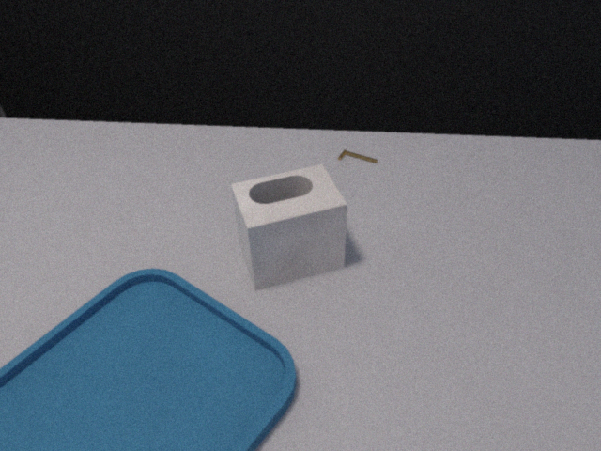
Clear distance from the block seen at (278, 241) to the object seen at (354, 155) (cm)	8.7
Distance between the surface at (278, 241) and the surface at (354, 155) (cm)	16.4
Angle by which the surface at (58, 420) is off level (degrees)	0
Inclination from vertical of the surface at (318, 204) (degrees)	90
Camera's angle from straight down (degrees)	47
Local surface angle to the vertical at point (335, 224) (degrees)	0
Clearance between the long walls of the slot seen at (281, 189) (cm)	2.3
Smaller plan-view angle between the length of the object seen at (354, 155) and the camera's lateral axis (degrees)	28
